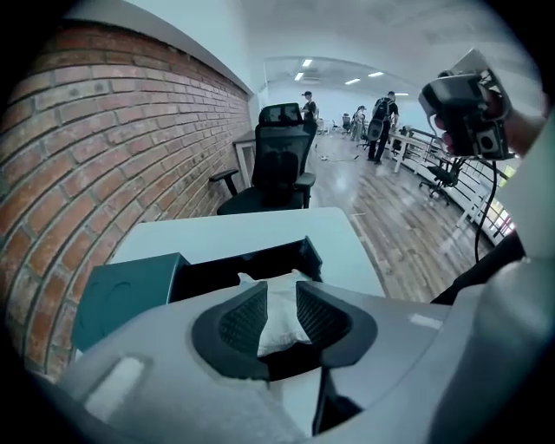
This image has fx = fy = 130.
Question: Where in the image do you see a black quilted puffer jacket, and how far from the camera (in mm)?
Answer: I don't see the black quilted puffer jacket anywhere in the frame.

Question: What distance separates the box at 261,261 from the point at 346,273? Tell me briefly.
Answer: The distance is about 121mm.

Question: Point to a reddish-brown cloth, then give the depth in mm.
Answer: There isn't a reddish-brown cloth in this view.

